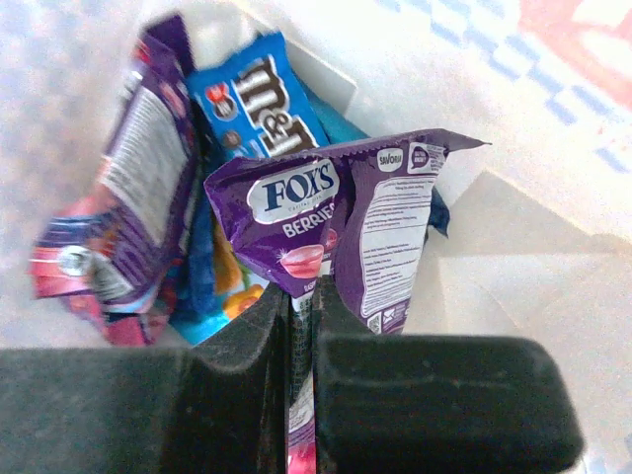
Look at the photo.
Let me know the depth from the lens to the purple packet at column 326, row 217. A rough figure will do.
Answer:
Approx. 126 mm
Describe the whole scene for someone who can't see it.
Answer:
A dark gripper reaches in from the bottom of the view and is at a purple packet with white lettering. Behind it are a blue packet and another purple packet. They lie against a pale, creased surface with some blue and red printing on it.
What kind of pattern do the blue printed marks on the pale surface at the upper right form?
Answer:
They form a checkered band of small blue blocks.
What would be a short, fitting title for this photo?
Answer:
Gripper Among Sweet Packets
